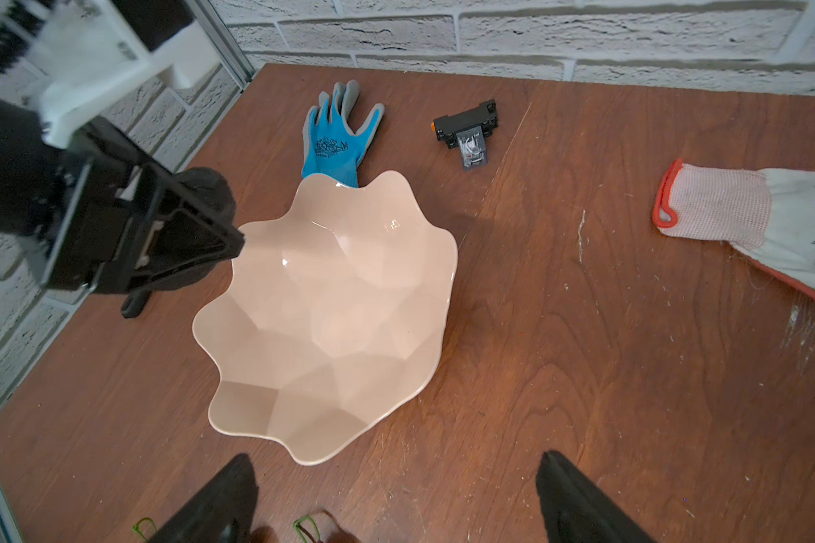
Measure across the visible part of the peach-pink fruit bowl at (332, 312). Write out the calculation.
Real span ≈ 23.5 cm
Edges: (211, 398), (439, 227)
Apparent span = √((439 − 211)² + (398 − 227)²) = 285 px
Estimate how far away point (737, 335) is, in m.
0.23
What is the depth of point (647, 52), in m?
0.33
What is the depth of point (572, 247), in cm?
29.8
